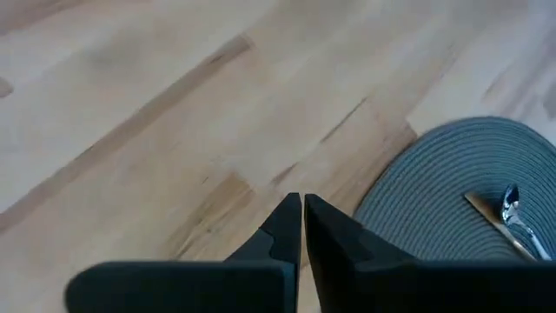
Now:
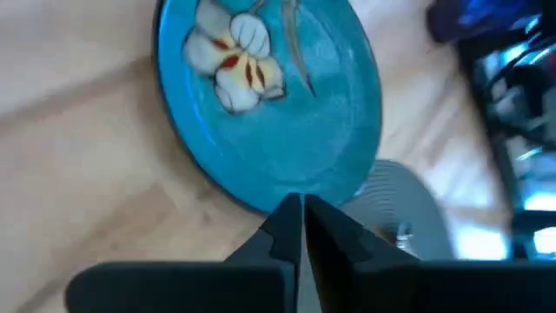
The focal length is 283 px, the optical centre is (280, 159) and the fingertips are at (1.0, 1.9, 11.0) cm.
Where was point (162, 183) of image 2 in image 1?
[239, 171]
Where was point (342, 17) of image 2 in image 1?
out of view
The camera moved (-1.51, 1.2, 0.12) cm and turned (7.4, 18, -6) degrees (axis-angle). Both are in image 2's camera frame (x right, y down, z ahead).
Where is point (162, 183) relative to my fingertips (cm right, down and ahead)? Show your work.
Match in image 1: (239, 171)
Lens distortion: small
Without the rotation = (239, 171) rotated by (-7.4, -18, 6) degrees = (136, 202)
Parallax in x = 136 − 162 = -26 px
Pixels from centre = 136 − 280 = -144 px
Depth = (focal length × move right − pixels from centre × move ahead) ÷ parallax = (283 × (-1.51) − (-144) × 0.12) ÷ (-26) = (-427.33 − (-17.28)) ÷ (-26) = -410.05 ÷ (-26) = 15.8 cm
Right of the camera = (x − centre x) × depth ÷ focal length = (162 − 280) × 15.8 ÷ 283 = -6.6 cm
Down from the camera = (y − centre y) × depth ÷ focal length = (183 − 159) × 15.8 ÷ 283 = 1.3 cm
From the fingertips = (right, down, depth) − fingertips = (-6.6, 1.3, 15.8) − (1.0, 1.9, 11.0) = (-7.6, -0.6, 4.8) cm
Would closing now pinch that exact spot? no
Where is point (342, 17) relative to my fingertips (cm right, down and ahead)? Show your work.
Match in image 1: out of view, so can't triangulate
Depth by eye ≈ 25.8 cm
Right of the camera ≈ 5.8 cm
Down from the camera ≈ -13.1 cm
From the fingertips = (right, down, depth) − fingertips = (5.8, -13.1, 25.8) − (1.0, 1.9, 11.0) = (4.8, -15.0, 14.8) cm
Would closing now pinch that exact spot? no
